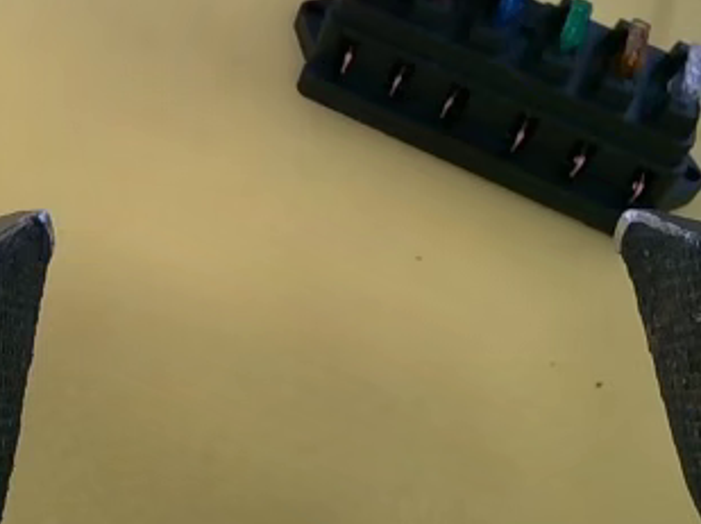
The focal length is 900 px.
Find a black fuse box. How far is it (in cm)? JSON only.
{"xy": [541, 98], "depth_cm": 21.8}
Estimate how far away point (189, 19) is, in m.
0.257
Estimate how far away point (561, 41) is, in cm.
22.2
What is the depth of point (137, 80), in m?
0.236
